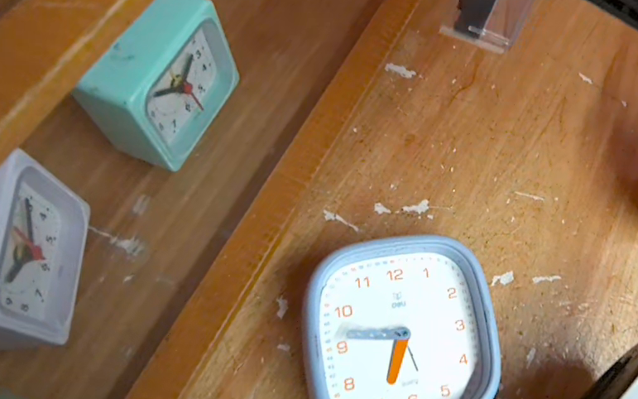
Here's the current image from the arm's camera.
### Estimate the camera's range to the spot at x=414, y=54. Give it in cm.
36.4 cm

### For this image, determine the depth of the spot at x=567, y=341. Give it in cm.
30.0 cm

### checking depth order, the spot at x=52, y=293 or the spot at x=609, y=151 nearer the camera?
The spot at x=52, y=293

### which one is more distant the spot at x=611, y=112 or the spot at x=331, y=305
The spot at x=611, y=112

